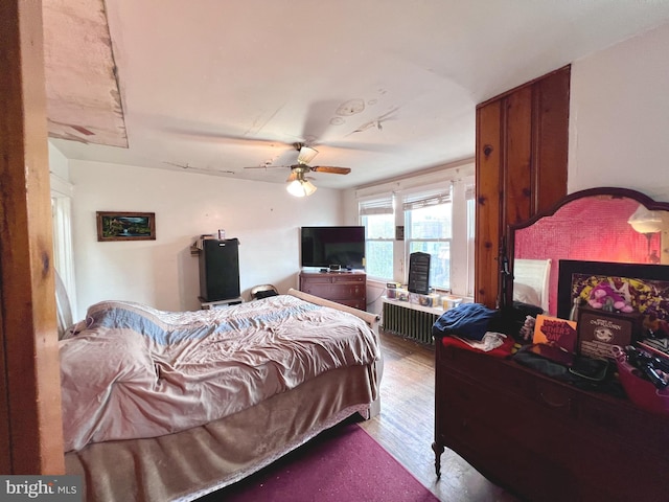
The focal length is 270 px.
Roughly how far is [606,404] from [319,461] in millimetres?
1574

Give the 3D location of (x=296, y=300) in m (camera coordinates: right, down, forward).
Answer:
(-0.41, 0.54, 2.98)

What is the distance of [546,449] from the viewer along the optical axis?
1.20 m

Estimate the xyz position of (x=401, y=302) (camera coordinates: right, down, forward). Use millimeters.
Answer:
(952, 731, 3873)

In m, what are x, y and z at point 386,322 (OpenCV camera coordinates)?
(0.78, 1.09, 4.16)

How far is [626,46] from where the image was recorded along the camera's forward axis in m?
1.26

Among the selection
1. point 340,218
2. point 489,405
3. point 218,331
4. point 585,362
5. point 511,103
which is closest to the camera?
point 585,362

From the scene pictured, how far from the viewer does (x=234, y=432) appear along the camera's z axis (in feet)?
4.99

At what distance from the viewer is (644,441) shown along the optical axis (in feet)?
3.16

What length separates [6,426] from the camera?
44 centimetres

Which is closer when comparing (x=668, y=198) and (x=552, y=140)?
(x=668, y=198)

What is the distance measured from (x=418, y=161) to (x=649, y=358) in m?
2.80

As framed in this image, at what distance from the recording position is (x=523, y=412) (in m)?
1.27

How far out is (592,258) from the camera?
1401mm

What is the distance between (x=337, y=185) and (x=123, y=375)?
4087mm

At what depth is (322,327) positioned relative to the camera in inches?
84.0

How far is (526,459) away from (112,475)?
187 cm

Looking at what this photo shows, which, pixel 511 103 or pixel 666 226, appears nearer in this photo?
pixel 666 226

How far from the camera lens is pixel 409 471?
1714mm

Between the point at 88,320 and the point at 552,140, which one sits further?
the point at 88,320

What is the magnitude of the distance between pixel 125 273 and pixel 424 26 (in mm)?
3934

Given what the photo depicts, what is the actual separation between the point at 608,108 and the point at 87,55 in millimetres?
2541

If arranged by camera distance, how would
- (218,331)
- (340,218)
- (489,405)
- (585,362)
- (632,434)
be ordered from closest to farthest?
(632,434)
(585,362)
(489,405)
(218,331)
(340,218)
